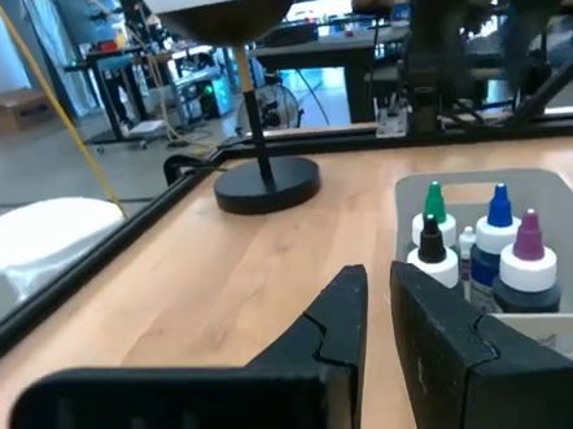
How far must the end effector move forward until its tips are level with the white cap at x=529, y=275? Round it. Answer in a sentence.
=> The forward distance from the fingertips along the gripper's axis to the white cap at x=529, y=275 is 0.10 m.
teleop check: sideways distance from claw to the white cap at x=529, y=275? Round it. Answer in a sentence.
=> The off-center distance of the white cap at x=529, y=275 from the gripper centerline is 0.09 m to the right.
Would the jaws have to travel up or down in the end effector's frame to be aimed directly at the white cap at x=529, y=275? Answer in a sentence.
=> In the end effector's frame, pointing straight at the white cap at x=529, y=275 requires the gripper to move down.
